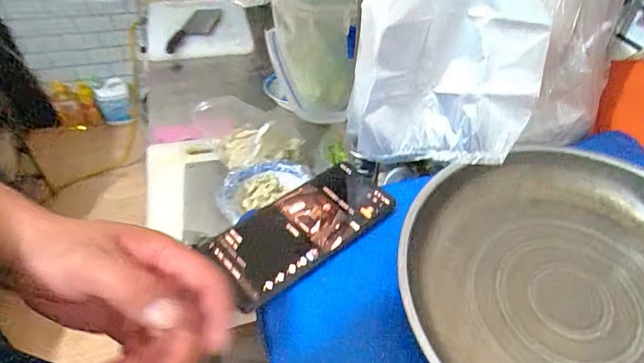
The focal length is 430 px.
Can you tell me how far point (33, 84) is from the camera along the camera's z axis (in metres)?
2.185

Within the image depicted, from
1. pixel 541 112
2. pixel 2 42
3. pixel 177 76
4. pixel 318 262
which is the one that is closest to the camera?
pixel 318 262

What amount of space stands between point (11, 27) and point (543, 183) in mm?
2340

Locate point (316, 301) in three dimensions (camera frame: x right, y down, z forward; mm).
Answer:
(-3, 90, 325)

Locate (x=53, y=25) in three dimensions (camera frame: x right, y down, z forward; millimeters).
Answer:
(-1156, -679, 2020)

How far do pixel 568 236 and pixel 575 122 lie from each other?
127 millimetres

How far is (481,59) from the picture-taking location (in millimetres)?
359

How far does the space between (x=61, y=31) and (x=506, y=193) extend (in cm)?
221.2

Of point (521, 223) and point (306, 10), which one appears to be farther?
point (306, 10)

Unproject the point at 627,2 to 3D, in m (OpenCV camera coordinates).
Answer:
(0.327, -0.192, 0.433)

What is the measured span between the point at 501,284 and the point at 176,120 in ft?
3.426

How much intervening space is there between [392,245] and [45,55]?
224.3cm

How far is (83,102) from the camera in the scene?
7.327 ft

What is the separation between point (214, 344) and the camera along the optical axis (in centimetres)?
27.2

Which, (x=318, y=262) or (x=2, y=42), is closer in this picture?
(x=318, y=262)

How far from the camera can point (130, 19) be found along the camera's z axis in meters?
1.986

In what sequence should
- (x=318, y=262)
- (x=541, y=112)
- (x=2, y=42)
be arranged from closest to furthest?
(x=318, y=262), (x=541, y=112), (x=2, y=42)

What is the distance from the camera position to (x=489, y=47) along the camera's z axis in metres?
0.357

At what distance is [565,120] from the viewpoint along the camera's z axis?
414 millimetres

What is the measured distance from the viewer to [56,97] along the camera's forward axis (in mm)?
2224

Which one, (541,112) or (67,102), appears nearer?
(541,112)

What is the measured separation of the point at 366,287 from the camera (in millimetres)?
325

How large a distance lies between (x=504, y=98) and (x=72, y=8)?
7.083ft
